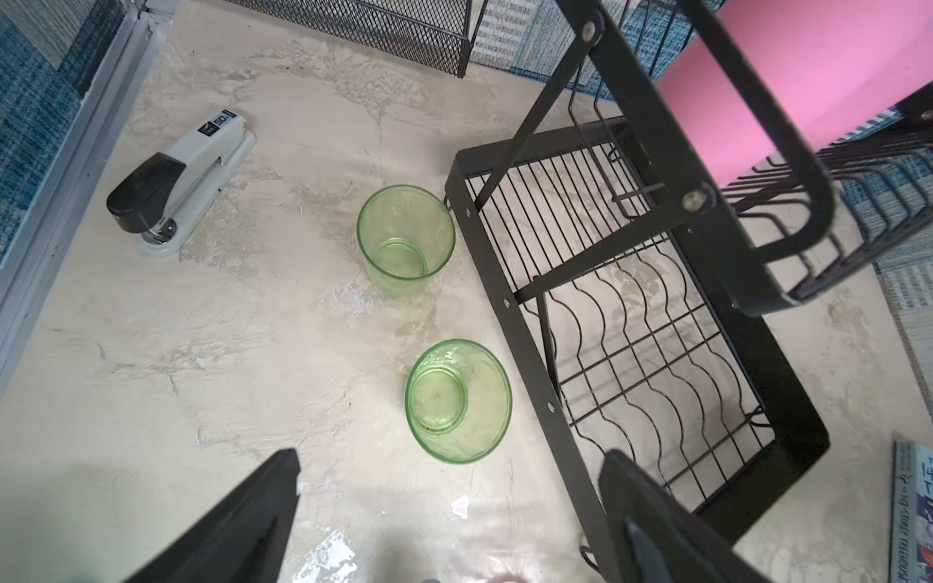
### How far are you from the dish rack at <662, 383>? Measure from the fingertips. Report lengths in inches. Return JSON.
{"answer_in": 15.0}

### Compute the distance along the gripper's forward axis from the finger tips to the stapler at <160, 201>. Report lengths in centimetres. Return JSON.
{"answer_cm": 21.2}

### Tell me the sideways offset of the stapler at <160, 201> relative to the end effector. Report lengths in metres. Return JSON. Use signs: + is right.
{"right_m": -0.245}

